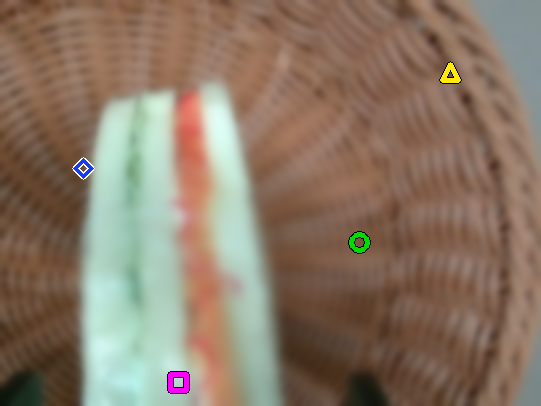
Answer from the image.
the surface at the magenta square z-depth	12.2 centimeters
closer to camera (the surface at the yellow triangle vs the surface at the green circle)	the surface at the yellow triangle
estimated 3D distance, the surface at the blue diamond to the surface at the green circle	11.9 centimeters
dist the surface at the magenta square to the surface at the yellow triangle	13.3 centimeters
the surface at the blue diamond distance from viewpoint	20.6 centimeters
